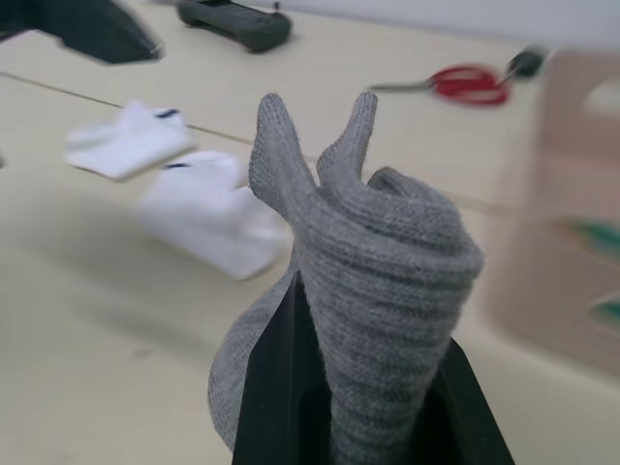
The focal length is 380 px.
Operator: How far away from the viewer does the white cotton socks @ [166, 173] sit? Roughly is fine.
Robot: Approximately 0.35 m
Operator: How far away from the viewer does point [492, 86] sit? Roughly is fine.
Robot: Approximately 0.46 m
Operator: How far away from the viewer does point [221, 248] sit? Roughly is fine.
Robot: Approximately 0.28 m
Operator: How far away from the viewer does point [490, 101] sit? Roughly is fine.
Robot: Approximately 0.44 m
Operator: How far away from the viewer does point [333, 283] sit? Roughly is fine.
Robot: Approximately 0.06 m
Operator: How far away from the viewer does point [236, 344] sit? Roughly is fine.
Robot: Approximately 0.10 m
